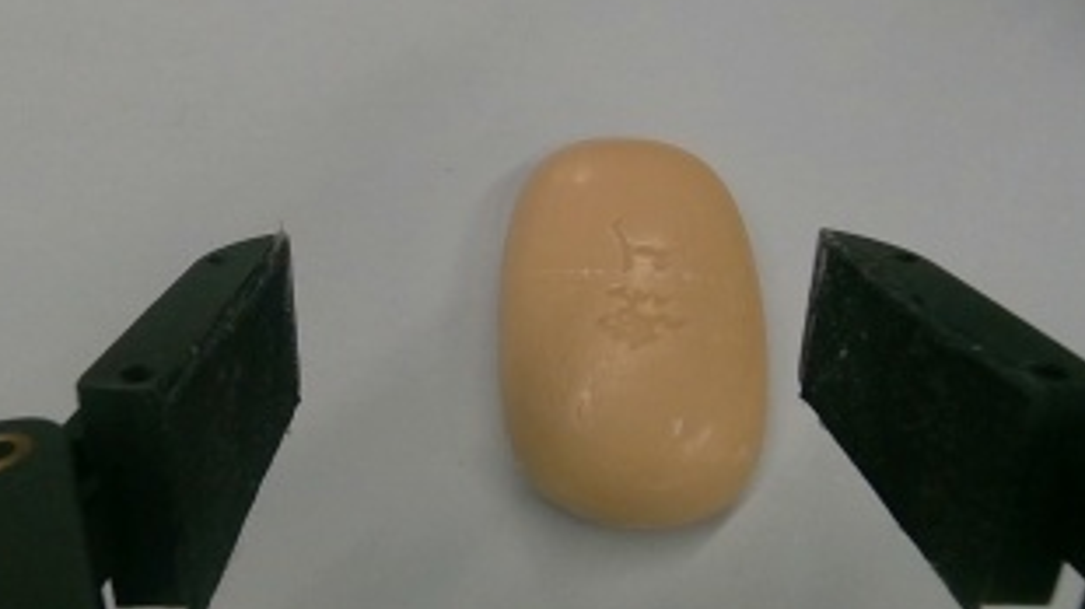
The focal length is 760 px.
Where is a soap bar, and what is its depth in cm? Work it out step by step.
Pixel: (628, 299)
Edge pixels: (633, 141), (633, 526)
Size in the image = 526 - 141 = 385 px
Real size ≈ 8.7 cm
Depth = focal length · real size / size in the image = 760 · 8.7 / 385 = 17.2 cm
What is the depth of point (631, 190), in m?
0.175
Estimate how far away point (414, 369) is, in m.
0.180
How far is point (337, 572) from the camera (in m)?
0.158
